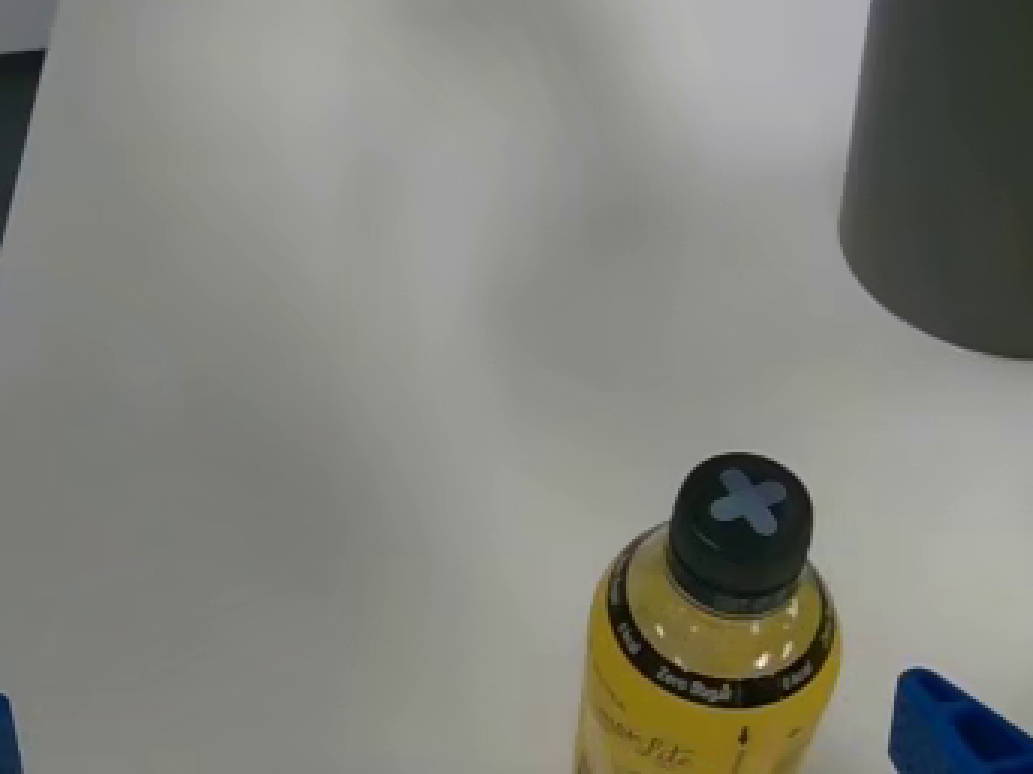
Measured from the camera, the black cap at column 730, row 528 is 26 cm away.
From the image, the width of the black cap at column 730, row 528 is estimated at 3 cm.
